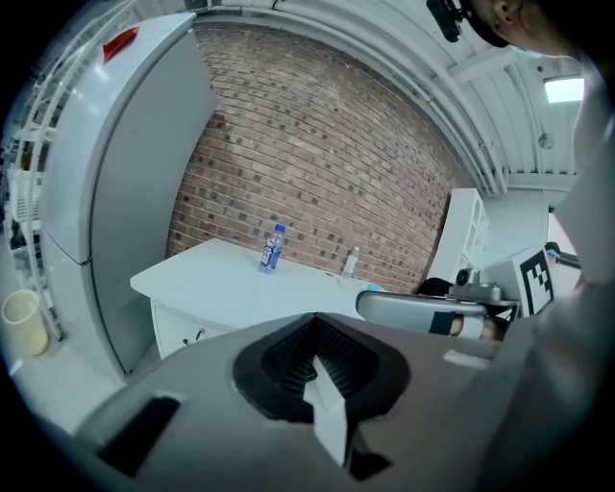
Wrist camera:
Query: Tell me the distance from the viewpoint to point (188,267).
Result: 37.4 cm
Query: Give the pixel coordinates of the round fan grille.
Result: This photo doesn't show any round fan grille.
